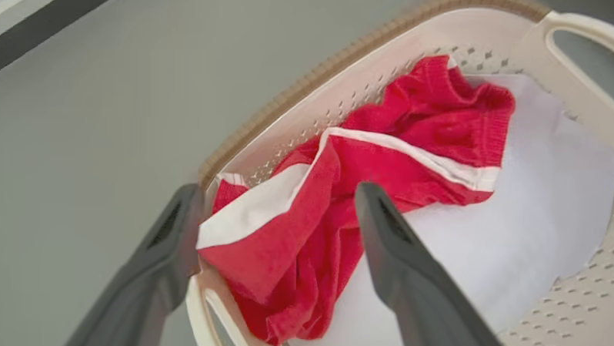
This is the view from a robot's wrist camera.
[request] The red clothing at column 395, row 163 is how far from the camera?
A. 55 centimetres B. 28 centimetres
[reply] B.
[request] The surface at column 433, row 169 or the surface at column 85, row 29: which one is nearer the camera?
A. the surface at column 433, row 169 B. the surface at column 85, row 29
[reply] A.
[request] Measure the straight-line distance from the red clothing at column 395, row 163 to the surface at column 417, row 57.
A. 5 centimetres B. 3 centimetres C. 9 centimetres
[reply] C.
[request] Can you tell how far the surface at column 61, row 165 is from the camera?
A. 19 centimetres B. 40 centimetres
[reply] B.
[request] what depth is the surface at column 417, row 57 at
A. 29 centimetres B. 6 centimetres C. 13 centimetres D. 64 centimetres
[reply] A.
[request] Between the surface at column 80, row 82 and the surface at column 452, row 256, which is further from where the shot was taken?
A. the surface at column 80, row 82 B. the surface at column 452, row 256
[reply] A.
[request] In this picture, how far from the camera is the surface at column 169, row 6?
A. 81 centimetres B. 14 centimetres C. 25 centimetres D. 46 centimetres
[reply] D.
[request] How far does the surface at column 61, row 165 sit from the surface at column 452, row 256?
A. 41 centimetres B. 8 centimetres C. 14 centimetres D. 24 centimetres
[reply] A.
